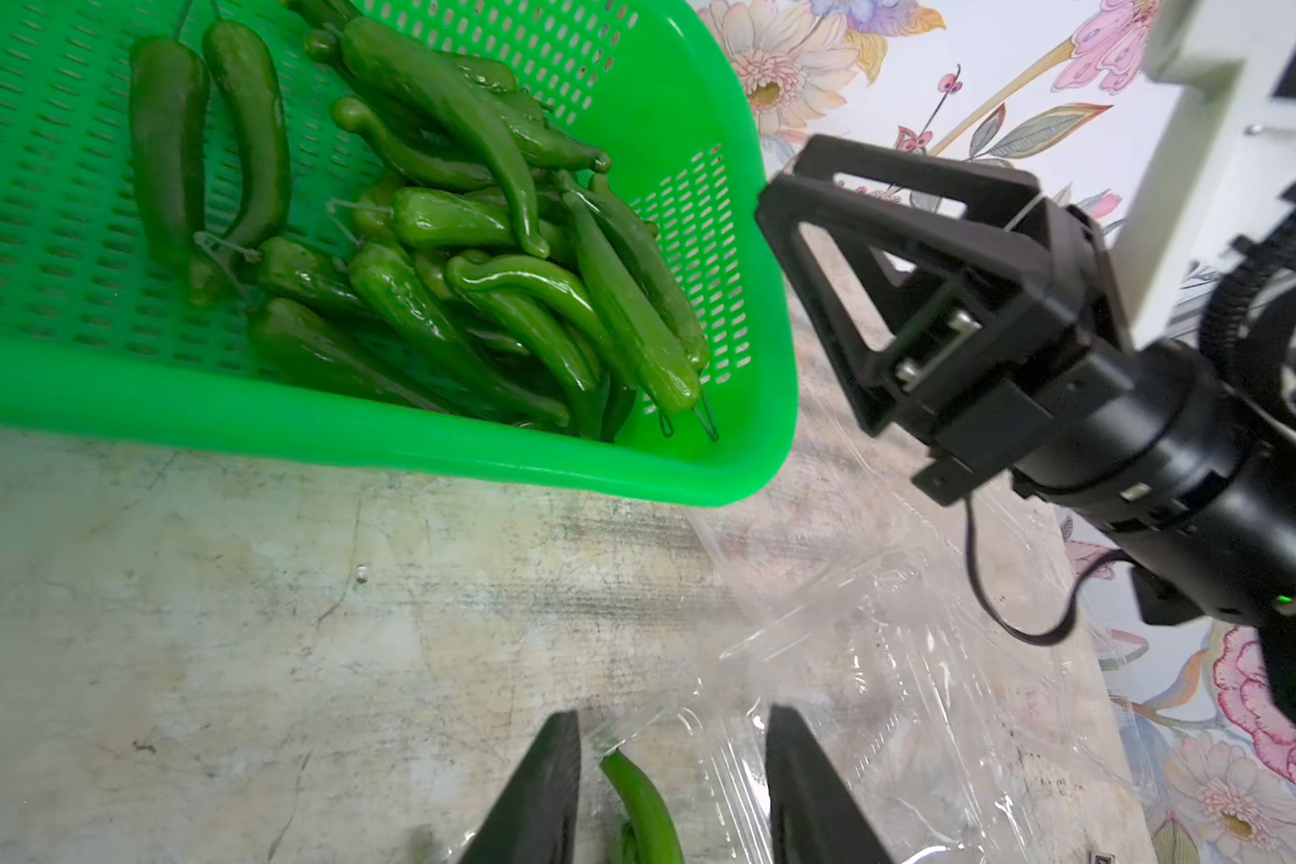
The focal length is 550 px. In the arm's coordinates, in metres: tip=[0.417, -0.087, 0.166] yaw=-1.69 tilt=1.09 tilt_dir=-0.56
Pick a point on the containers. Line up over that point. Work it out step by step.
Containers: pixel (879, 652)
Going straight down, the gripper lands at: (414, 733)
Offset right in the image ~ 0.307 m
Offset up in the image ~ 0.046 m
Image right, in the arm's axes = (cos(yaw), sin(yaw)) = (cos(-1.69), sin(-1.69)) = (-0.119, -0.993)
Image up, in the arm's axes = (-sin(yaw), cos(yaw)) = (0.993, -0.119)
Move = offset right * image right + offset up * image up = 0.307 * (-0.119, -0.993) + 0.046 * (0.993, -0.119) = (0.009, -0.310) m
Target = tip + move = (0.417, -0.087) + (0.009, -0.310) = (0.426, -0.397) m
Length of the move = sqrt(0.009**2 + (-0.310)**2) = 0.310 m
Lined up to begin with (within 0.02 m)? 0.310 >= 0.02, so no
